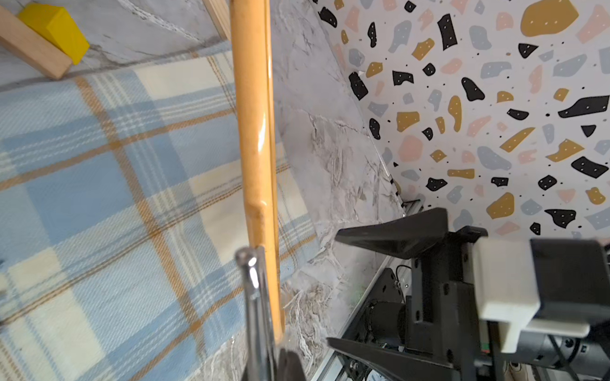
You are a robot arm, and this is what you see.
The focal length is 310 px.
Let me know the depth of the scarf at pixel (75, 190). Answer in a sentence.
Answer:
Measured from the camera, the scarf at pixel (75, 190) is 0.266 metres away.
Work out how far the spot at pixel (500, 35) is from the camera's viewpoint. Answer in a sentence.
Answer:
In this image, the depth of the spot at pixel (500, 35) is roughly 0.544 metres.
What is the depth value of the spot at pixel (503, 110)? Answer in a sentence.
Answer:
The range from the camera to the spot at pixel (503, 110) is 0.593 metres.
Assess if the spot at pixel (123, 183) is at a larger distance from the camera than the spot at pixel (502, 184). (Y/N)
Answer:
N
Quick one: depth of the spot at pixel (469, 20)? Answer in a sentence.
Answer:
In camera coordinates, the spot at pixel (469, 20) has a depth of 0.554 metres.
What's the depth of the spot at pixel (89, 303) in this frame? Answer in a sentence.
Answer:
The picture puts the spot at pixel (89, 303) at a depth of 0.261 metres.
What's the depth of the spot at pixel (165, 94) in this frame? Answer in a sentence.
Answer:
From the lens, the spot at pixel (165, 94) is about 0.341 metres away.
